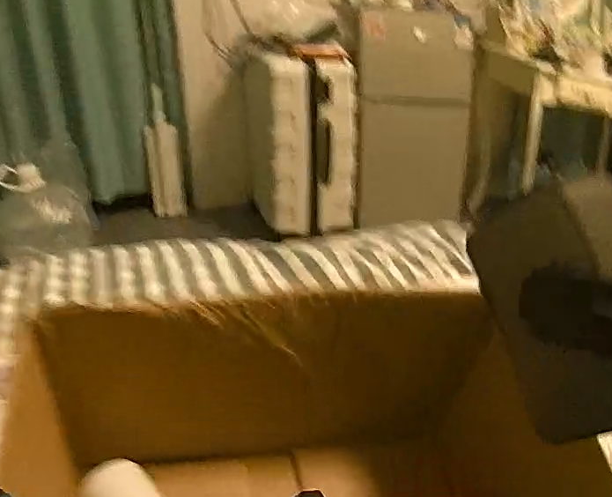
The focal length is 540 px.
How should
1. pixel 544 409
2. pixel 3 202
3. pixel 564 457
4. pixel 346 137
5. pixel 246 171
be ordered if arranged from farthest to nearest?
pixel 246 171, pixel 346 137, pixel 3 202, pixel 564 457, pixel 544 409

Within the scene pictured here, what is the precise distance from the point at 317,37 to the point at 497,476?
5.007 ft

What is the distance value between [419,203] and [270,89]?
64.2 cm

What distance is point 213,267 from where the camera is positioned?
39.9 cm

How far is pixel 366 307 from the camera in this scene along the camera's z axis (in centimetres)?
23.1

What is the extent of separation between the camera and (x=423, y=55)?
64.09 inches

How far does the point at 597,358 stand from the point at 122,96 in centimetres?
202.8

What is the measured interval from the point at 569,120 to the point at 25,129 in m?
2.199

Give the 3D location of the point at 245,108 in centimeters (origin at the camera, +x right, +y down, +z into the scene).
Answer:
(-20.2, -52.2, 198.1)

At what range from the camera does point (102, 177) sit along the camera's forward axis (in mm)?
1998

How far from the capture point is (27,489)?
0.153m

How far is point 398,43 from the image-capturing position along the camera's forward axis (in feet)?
5.225

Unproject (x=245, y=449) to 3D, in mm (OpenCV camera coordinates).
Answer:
(-29, 102, 262)

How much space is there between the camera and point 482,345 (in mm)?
260

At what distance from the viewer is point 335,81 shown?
157.5 cm

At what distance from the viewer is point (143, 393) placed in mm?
220

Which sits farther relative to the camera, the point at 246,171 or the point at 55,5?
the point at 246,171

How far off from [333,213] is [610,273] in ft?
5.456

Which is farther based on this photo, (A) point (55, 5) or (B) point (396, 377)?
(A) point (55, 5)

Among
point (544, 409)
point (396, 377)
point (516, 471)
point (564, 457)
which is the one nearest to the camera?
point (544, 409)

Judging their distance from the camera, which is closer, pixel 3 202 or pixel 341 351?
pixel 341 351

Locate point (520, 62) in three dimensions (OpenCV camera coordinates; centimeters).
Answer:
(78.0, -66.5, 172.6)

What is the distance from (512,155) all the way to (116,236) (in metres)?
1.566
